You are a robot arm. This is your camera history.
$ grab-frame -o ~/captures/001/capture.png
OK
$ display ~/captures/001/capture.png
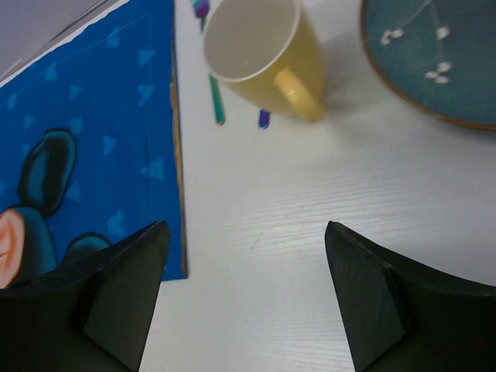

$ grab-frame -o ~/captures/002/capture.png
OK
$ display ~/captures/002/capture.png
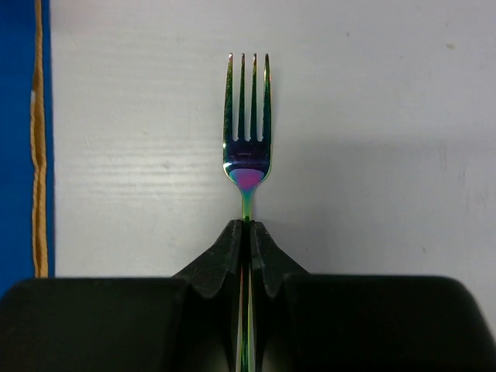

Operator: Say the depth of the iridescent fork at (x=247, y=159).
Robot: About 0.148 m.
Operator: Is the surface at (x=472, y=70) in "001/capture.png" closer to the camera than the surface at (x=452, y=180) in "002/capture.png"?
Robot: Nope.
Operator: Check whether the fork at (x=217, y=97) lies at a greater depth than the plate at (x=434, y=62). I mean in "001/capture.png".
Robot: Yep.
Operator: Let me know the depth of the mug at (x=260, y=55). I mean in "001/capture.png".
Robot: About 0.272 m.
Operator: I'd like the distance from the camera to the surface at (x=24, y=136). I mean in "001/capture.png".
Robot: About 0.552 m.
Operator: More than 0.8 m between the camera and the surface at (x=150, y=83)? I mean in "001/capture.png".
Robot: Nope.
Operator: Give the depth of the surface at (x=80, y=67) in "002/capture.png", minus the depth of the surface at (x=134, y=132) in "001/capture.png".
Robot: -0.250 m.
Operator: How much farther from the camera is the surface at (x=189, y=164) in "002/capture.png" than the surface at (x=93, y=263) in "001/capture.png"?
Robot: 0.060 m.
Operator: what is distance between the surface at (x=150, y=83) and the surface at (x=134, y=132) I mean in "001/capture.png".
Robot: About 0.069 m.
